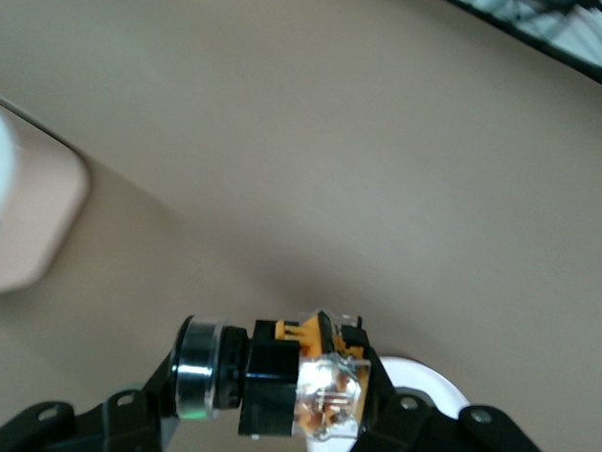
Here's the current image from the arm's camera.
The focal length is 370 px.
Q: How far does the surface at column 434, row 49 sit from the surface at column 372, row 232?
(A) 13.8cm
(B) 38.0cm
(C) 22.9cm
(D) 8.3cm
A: (C) 22.9cm
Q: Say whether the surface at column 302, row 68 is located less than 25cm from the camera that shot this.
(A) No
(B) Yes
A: (A) No
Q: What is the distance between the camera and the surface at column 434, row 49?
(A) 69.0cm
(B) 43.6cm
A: (B) 43.6cm
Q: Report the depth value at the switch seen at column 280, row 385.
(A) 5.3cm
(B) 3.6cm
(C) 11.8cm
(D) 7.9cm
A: (C) 11.8cm
